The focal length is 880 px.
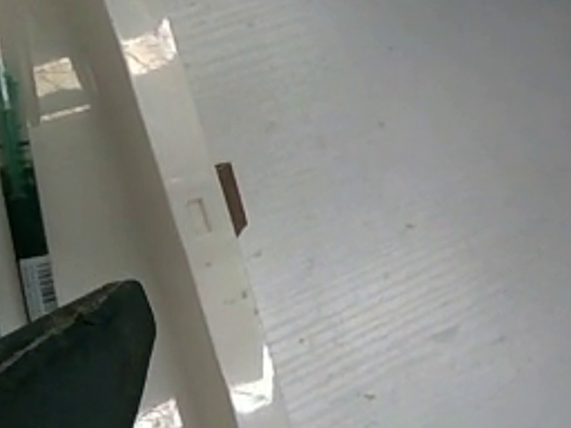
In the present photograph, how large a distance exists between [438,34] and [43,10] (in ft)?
0.449

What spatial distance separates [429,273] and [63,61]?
0.147 metres

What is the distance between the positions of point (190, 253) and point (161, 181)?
0.019m

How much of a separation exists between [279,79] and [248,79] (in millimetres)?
11

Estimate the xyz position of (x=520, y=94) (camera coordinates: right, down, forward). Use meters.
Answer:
(0.092, -0.047, 0.334)

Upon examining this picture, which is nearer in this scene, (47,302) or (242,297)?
(242,297)

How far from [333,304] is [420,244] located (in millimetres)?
40

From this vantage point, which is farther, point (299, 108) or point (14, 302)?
point (299, 108)

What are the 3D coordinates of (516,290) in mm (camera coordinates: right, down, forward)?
(91, 30, 336)

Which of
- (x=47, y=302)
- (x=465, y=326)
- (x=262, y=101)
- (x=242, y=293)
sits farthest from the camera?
(x=465, y=326)

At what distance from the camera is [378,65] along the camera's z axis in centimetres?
31.7

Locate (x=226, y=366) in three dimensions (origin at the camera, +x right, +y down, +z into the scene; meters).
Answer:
(-0.014, 0.039, 0.229)

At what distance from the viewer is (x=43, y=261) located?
10.77 inches

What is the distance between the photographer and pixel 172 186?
0.223 m

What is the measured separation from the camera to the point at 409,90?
1.053ft

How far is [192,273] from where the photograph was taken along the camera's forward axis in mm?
225

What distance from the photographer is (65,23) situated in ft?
0.944

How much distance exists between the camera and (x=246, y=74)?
304mm

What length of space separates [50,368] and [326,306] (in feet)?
0.662

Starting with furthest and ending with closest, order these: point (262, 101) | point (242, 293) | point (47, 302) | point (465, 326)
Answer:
1. point (465, 326)
2. point (262, 101)
3. point (47, 302)
4. point (242, 293)

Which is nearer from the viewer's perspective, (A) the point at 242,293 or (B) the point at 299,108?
(A) the point at 242,293

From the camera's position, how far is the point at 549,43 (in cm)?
33.7

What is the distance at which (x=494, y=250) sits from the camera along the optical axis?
1.092ft
